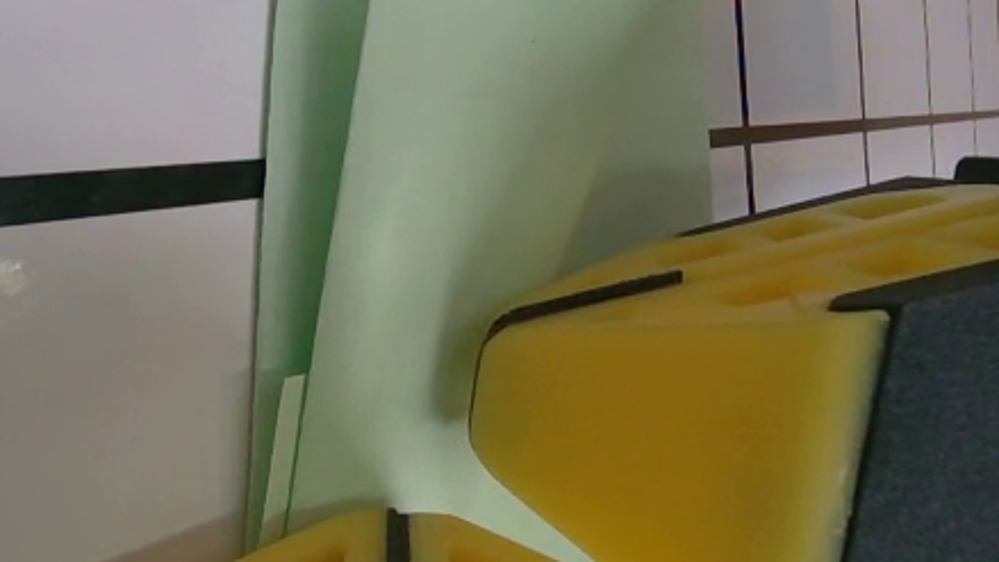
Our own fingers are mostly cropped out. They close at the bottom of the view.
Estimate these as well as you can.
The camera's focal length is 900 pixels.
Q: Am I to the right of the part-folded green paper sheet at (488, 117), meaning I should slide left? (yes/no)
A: no
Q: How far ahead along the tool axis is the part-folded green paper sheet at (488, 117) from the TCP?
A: Measured along the approach axis, the fingertips are short of the part-folded green paper sheet at (488, 117) by 3.9 cm.
